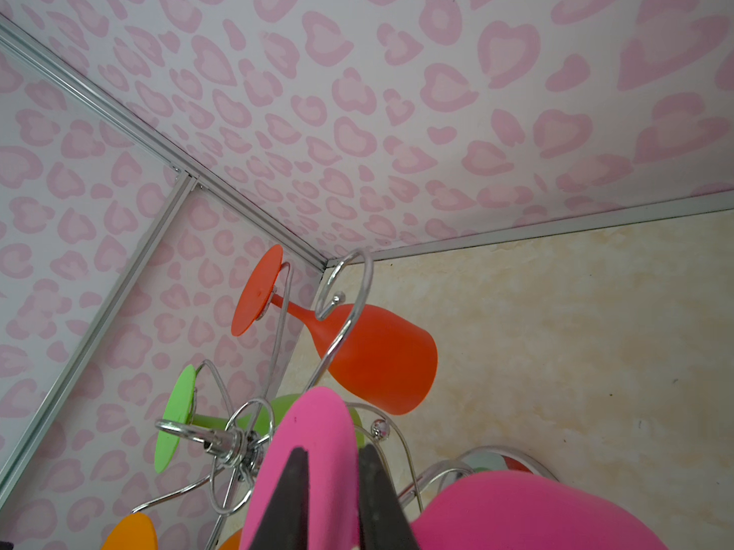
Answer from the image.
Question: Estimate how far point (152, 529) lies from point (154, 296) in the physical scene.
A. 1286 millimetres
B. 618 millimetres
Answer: B.

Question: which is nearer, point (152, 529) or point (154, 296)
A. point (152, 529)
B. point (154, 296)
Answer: A.

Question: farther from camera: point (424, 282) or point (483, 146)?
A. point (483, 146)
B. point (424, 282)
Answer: B.

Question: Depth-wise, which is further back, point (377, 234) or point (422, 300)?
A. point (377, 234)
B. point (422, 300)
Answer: A.

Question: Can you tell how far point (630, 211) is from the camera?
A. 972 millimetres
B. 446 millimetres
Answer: B.

